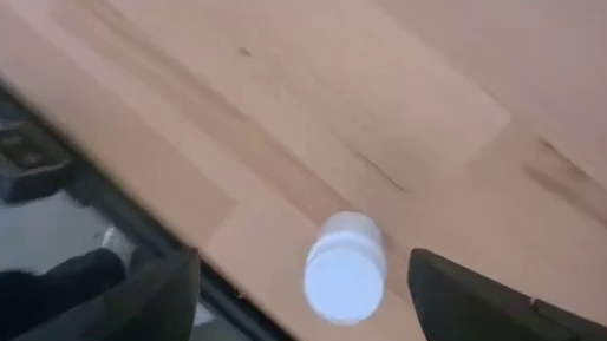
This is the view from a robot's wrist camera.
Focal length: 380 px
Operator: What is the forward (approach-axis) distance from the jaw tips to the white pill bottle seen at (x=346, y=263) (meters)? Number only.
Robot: 0.061
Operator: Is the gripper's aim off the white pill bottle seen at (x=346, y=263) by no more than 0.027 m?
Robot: No.
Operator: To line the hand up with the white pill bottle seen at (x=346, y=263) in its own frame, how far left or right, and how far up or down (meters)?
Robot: right 0.024 / down 0.035
